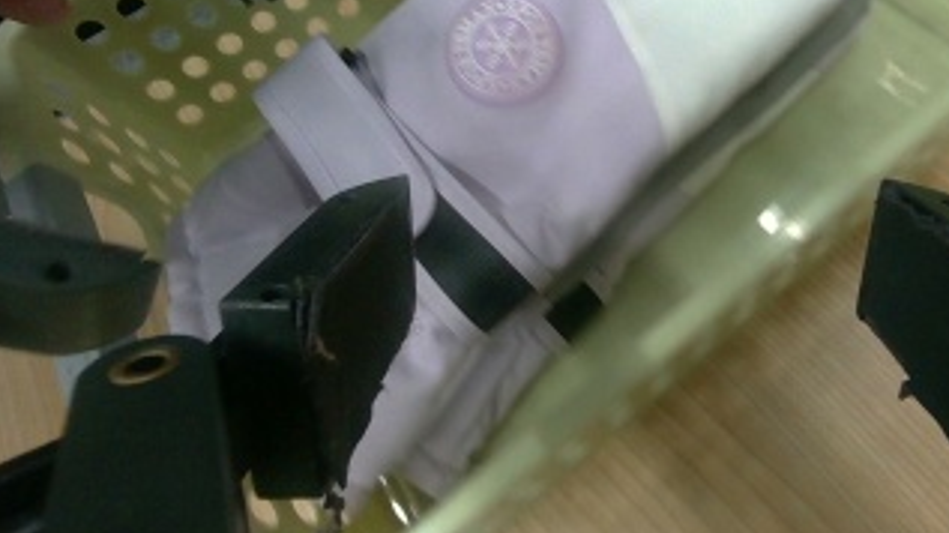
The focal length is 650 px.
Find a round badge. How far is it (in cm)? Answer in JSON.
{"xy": [507, 37], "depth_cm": 17.2}
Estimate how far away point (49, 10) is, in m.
0.153
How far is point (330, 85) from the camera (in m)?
0.176
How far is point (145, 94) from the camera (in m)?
0.237
